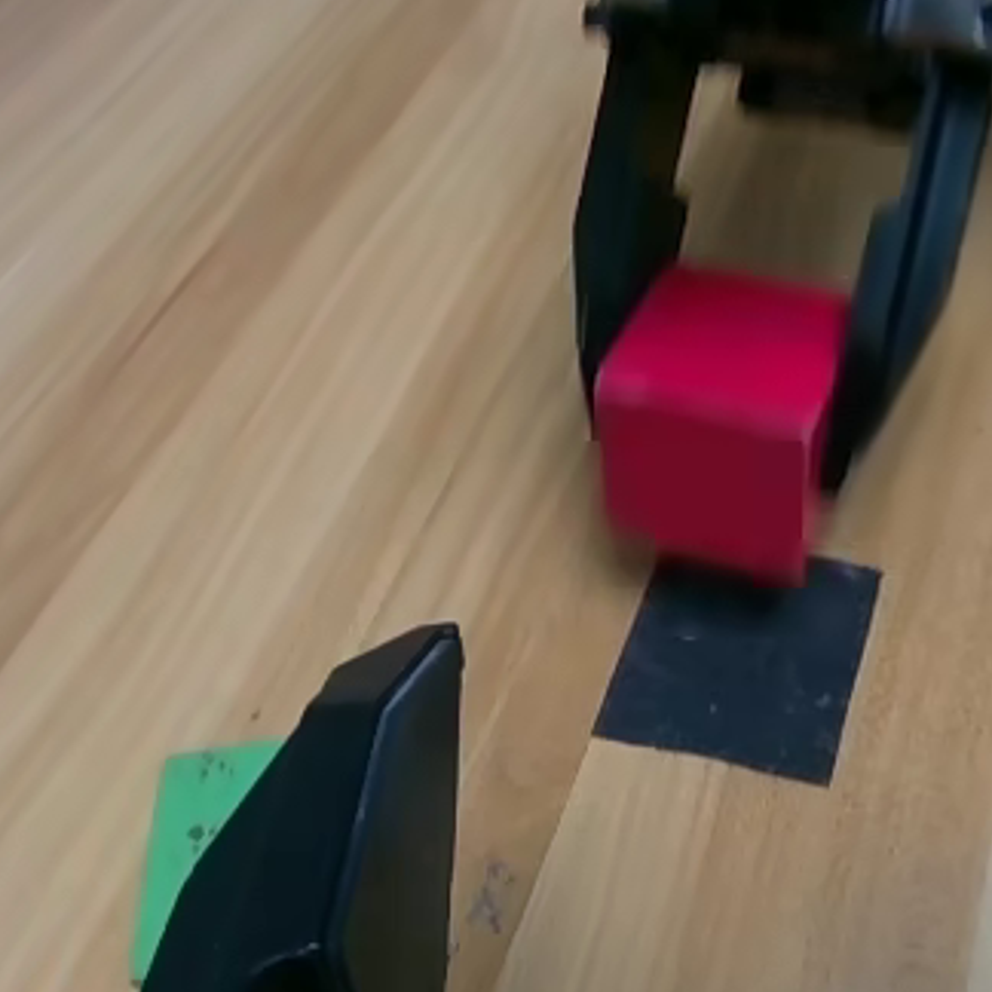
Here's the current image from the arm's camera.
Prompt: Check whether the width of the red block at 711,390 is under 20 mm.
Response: No

